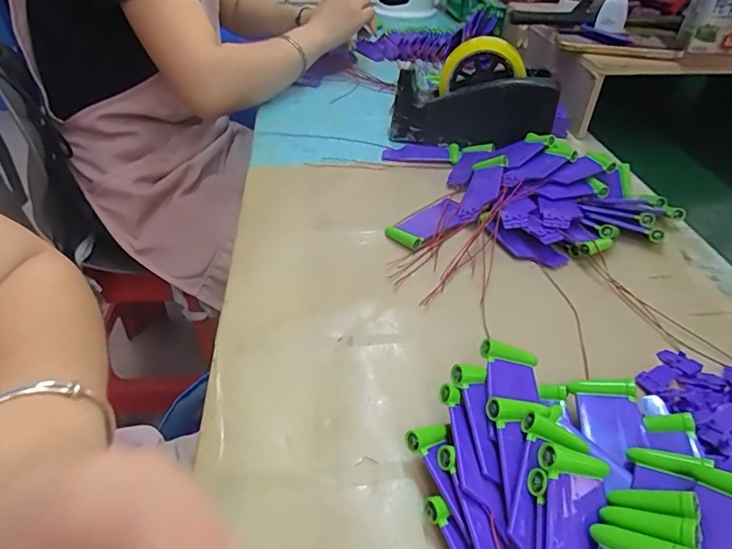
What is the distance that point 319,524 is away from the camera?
0.255 metres

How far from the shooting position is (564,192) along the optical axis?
47.6 centimetres

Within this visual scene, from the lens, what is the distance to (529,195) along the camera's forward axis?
470 millimetres

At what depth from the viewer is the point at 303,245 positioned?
446 mm

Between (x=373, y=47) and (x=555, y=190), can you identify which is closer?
(x=555, y=190)

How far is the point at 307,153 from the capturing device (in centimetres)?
58.9

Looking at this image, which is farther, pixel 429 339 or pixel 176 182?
pixel 176 182

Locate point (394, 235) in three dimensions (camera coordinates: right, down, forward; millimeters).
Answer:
(26, -36, 451)

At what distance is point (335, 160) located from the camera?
1.882 feet

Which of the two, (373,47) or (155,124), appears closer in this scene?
(155,124)

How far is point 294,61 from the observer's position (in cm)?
69.4

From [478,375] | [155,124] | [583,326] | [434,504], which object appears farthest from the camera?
[155,124]

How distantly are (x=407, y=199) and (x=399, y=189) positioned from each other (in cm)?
2.0

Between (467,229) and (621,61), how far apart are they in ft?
1.069

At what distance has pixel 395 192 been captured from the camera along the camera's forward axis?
1.718 feet

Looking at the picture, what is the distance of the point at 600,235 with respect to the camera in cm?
43.2

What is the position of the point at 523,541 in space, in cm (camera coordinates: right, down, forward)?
(7.1, 12.1, 21.9)

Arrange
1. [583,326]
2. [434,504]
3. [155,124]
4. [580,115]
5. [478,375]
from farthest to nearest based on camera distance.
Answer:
[155,124] → [580,115] → [583,326] → [478,375] → [434,504]

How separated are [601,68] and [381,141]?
27.5 centimetres

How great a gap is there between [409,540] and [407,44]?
837mm

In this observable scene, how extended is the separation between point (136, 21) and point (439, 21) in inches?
29.13

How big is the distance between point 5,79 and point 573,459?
30.84 inches

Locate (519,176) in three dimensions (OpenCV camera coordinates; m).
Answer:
(0.153, -0.098, 0.482)
